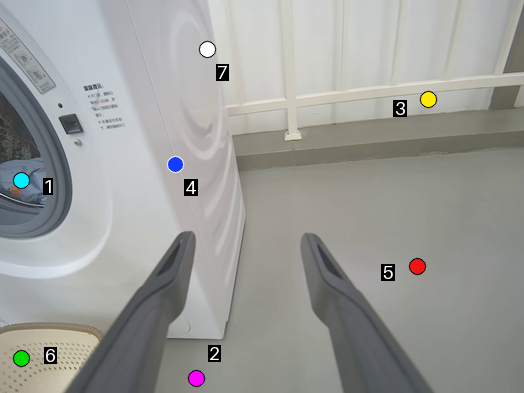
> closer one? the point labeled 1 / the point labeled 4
point labeled 4
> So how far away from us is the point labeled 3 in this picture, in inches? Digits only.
42.8
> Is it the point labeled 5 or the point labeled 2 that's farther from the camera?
point labeled 5
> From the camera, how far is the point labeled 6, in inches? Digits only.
17.8
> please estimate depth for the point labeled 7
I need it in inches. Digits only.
19.8
